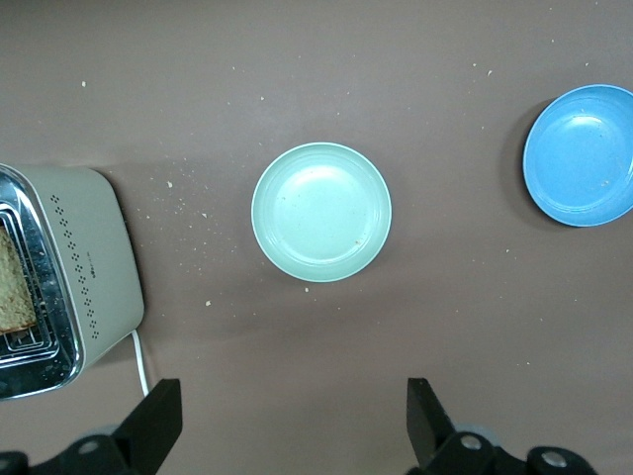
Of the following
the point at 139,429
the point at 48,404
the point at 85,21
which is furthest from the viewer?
the point at 48,404

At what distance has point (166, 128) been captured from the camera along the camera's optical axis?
53.8 cm

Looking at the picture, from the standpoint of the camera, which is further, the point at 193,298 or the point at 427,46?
the point at 193,298

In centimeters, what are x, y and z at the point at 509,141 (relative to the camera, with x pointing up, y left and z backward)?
(14.5, -27.5, -55.1)

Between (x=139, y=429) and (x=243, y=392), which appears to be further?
(x=243, y=392)

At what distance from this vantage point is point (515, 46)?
53.2 centimetres

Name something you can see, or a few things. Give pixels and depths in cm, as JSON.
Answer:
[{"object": "blue plate", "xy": [582, 154], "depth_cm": 54.8}]

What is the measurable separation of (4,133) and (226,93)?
12.49 inches

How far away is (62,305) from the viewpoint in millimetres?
395

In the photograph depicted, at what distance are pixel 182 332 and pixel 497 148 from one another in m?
0.542

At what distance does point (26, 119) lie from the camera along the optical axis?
0.531 metres

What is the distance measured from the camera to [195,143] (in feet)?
1.779

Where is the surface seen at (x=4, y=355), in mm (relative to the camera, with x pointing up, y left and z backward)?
(-119, 330, -398)

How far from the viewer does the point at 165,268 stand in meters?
0.570

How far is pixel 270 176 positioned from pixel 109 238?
0.742 ft

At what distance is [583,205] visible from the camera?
559 millimetres

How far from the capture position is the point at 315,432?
24.38 inches

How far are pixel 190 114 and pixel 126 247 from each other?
20.8 centimetres
